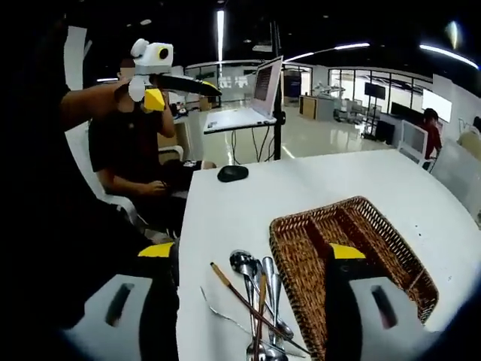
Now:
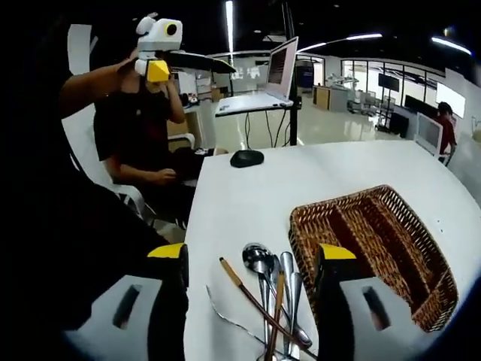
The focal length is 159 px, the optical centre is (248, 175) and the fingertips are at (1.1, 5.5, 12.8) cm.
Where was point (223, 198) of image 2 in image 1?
[211, 210]
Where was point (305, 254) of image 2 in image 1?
[282, 258]
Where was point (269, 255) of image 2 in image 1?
[253, 259]
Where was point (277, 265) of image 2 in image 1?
[260, 268]
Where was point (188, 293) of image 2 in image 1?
[178, 293]
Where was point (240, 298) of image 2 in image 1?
[230, 296]
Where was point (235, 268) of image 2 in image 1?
[224, 271]
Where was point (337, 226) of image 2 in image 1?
[312, 234]
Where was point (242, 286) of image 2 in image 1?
[231, 286]
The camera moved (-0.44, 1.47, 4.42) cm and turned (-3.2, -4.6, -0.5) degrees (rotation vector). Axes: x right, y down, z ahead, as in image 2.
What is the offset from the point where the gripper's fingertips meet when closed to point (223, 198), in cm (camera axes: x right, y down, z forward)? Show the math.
In image 1: (211, 210)
Lens distortion: small
Corrected for the turn = (211, 210) rotated by (3.2, 4.6, 0.5) degrees = (224, 200)
Disparity in y = 200 - 198 = 2 px, too small to triangulate
Depth ≈ 35.7 cm
Right of the camera = (x - centre x) × depth / focal length = (223 - 248) × 35.7 / 159 = -5.6 cm
Down from the camera = (y - centre y) × depth / focal length = (198 - 175) × 35.7 / 159 = 5.2 cm
From the fingertips = (right, down, depth) - fingertips = (-5.6, 5.2, 35.7) - (1.1, 5.5, 12.8) = (-6.7, -0.3, 22.9) cm
Between the fingers? no
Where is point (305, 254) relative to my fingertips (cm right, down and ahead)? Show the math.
In image 1: (282, 258)
Lens distortion: too large to triangulate
Depth ≈ 18.0 cm
Right of the camera ≈ 7.4 cm
Down from the camera ≈ 10.3 cm
From the fingertips = (right, down, depth) - fingertips = (7.4, 10.3, 18.0) - (1.1, 5.5, 12.8) = (6.3, 4.8, 5.2) cm
Between the fingers? no
